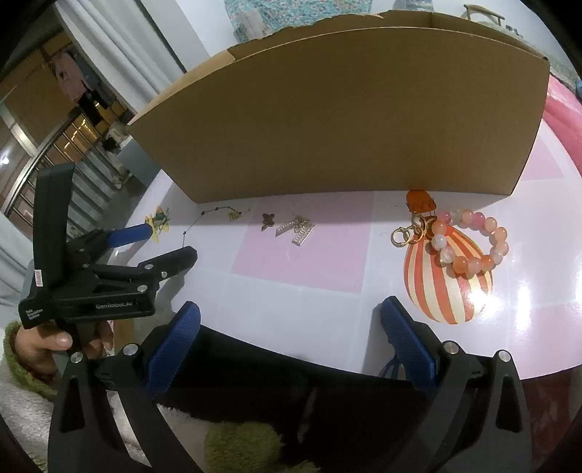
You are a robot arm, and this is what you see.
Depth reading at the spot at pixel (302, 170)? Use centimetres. 14.9
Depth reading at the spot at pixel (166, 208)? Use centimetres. 24.5
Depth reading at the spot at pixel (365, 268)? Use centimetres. 12.7
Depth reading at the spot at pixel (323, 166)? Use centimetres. 14.1
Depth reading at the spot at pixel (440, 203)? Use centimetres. 12.7
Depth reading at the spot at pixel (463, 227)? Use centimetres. 11.2
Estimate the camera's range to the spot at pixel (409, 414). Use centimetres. 7.5
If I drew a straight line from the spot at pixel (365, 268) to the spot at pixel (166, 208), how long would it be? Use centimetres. 23.5
